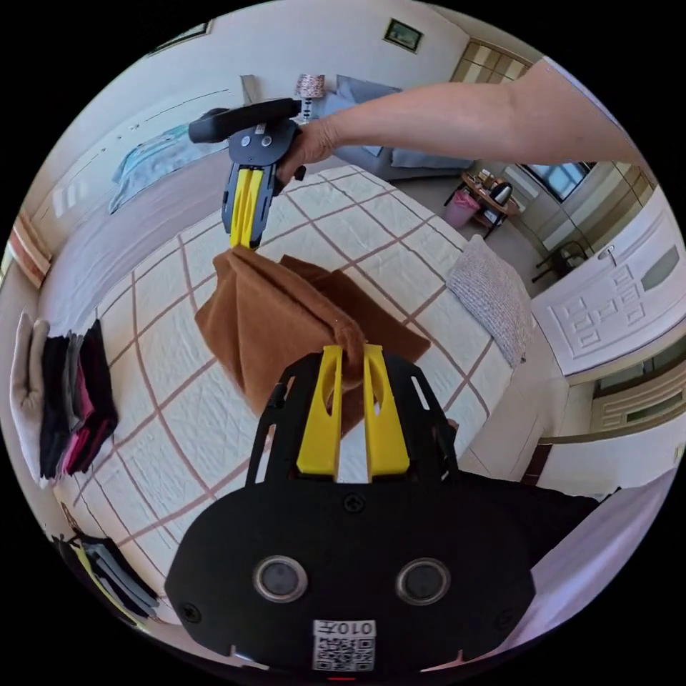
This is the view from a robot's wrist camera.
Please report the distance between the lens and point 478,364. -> 477 mm
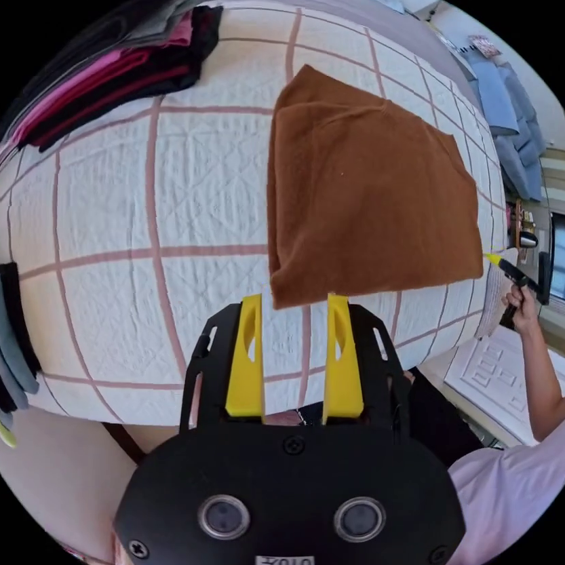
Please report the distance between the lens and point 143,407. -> 248 mm
